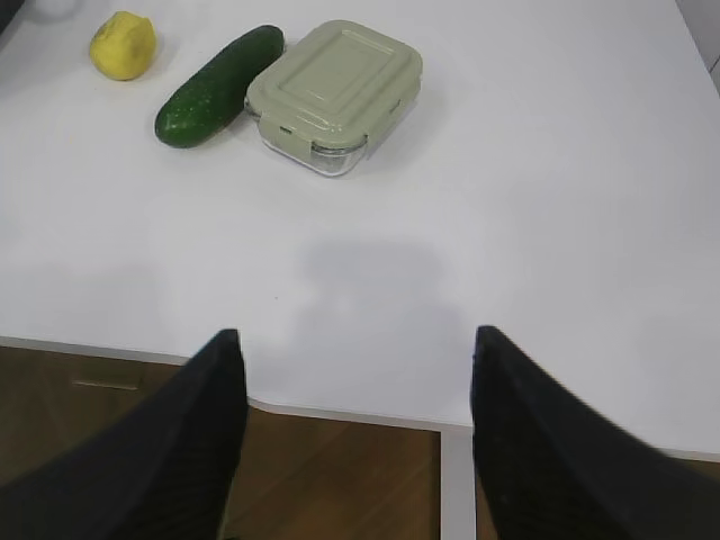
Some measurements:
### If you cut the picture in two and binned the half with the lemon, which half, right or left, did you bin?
left

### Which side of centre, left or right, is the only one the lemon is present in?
left

